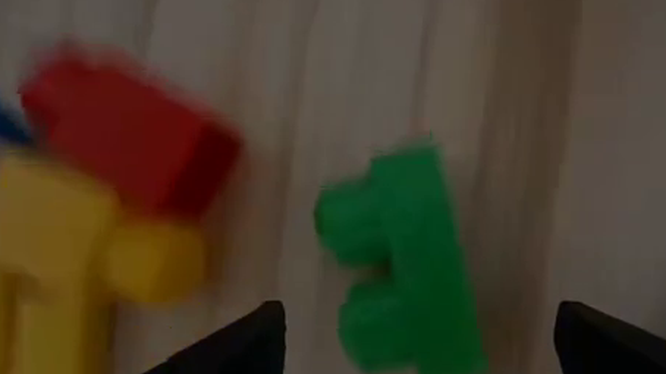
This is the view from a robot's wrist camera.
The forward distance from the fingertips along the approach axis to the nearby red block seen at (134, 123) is 3.6 cm.
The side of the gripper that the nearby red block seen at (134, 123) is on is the left.
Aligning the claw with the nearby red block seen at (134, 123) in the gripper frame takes 7.9 cm to the left and 4.2 cm up.
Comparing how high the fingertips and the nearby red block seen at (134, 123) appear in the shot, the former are lower.
